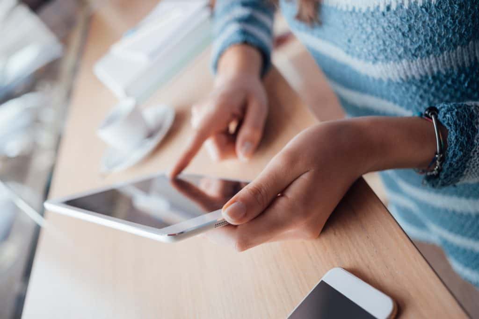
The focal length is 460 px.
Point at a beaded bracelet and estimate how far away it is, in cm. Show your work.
Position in the image: (439, 144)
Endpoints: (433, 106), (435, 176)
Size in the image = √((435 − 433)² + (176 − 106)²) = 70 px
Physical size ≈ 6.0 cm
Distance = focal length × physical size / size in the image = 460 × 6.0 / 70 = 39.4 cm
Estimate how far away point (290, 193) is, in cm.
38.2
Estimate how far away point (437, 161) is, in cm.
39.6
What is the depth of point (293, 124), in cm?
50.9
